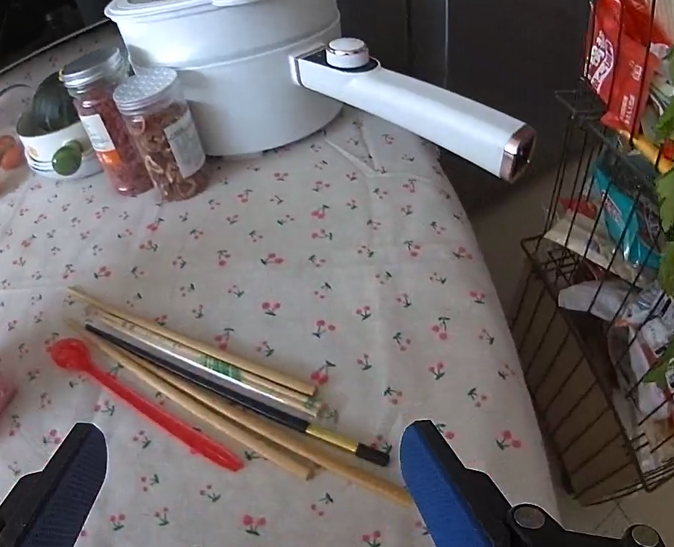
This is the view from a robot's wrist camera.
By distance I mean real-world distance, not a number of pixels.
Going straight from the spot at (x=2, y=118) to the spot at (x=369, y=390) covers 53.2 centimeters.
The vector from the spot at (x=347, y=155) to the spot at (x=374, y=261) has a length of 14.1 centimeters.
From the viewpoint of this photo, the spot at (x=2, y=118) is 42.2 centimeters away.
In this image, the depth of the spot at (x=369, y=390) is roughly 27.4 centimeters.
The spot at (x=59, y=427) has a depth from the camera of 25.6 centimeters.
From the look of it, the spot at (x=83, y=466) is 8.4 centimeters from the camera.
Comparing how far the spot at (x=374, y=261) and the spot at (x=586, y=478) are from the camera, the farther is the spot at (x=586, y=478).
